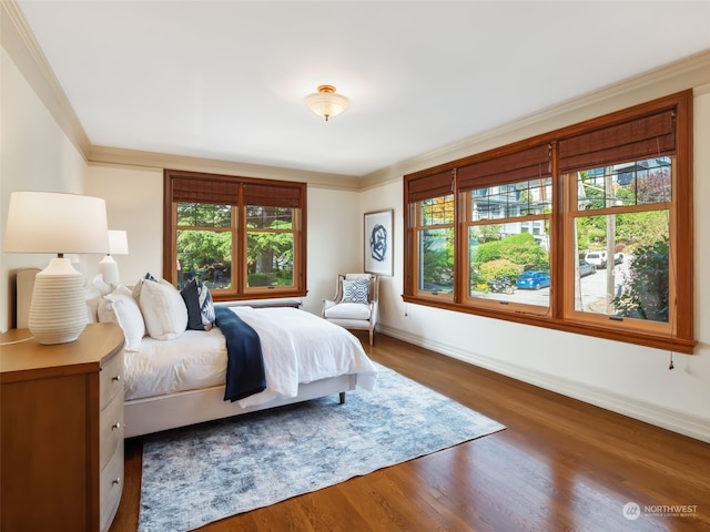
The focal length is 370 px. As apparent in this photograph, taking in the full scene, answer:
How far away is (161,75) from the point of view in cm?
272

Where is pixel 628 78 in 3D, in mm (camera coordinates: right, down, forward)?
(2022, -1391, 2762)

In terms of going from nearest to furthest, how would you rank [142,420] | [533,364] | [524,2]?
[524,2], [142,420], [533,364]

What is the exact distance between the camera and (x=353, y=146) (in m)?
4.49

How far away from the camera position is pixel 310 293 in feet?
19.2

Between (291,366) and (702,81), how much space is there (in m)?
3.41

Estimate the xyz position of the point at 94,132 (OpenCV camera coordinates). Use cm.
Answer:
(-275, -141, 395)

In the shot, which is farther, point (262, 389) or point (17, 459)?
point (262, 389)

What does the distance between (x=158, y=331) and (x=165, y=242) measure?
248 centimetres

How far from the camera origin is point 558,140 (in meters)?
3.37

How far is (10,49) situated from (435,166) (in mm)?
3935

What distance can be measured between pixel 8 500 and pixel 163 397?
1.06 metres

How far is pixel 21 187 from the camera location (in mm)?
2139

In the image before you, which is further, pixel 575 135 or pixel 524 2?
pixel 575 135

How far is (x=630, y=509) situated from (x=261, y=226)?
4928 mm

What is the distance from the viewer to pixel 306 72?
8.75ft

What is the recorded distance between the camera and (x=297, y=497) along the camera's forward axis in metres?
1.93

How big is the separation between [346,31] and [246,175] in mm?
3493

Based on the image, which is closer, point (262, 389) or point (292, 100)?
point (262, 389)

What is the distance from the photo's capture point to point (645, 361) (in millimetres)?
2787

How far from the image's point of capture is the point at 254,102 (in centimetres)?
318

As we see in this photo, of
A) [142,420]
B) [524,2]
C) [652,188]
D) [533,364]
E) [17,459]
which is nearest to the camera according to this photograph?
[17,459]

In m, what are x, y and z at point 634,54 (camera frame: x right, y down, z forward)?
(1.82, -1.38, 2.44)
